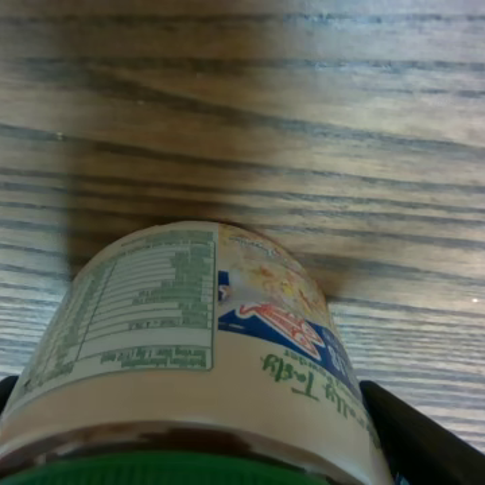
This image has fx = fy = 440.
[request] Looking at this photo, what's the depth of the green lid at pixel (140, 464)?
1) 2.6 cm
2) 5.5 cm
[reply] 2)
